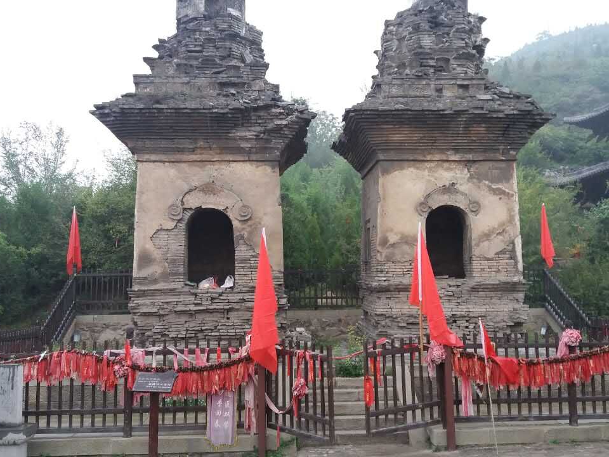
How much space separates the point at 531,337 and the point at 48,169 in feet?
82.9

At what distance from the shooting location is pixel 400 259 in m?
10.8

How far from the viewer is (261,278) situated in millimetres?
6789

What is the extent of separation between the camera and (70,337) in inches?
537

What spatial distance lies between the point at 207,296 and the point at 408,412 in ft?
13.4

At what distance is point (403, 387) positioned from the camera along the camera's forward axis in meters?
7.05

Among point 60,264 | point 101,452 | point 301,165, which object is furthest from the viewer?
point 301,165

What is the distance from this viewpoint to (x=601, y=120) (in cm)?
2682

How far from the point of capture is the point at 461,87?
10.9m

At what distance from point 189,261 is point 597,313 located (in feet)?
33.7

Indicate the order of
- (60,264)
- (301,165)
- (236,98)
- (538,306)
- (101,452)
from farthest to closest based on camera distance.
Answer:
(301,165) > (60,264) > (538,306) > (236,98) > (101,452)

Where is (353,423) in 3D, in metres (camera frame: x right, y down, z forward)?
(0.67, 2.69, 7.87)

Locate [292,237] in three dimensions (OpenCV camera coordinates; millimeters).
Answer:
(-364, 269, 18041)

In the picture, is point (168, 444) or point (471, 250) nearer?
point (168, 444)

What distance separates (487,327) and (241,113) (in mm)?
6051

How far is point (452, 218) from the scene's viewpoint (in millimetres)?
13248

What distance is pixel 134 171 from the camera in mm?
23157

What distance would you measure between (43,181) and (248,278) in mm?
21526

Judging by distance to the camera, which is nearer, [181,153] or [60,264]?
[181,153]

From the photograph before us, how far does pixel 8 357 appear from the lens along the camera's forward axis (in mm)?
7298

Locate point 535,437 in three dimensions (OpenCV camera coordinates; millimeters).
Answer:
(2904, 2625, 7078)

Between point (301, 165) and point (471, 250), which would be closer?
point (471, 250)

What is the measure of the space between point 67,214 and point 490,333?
50.3 ft
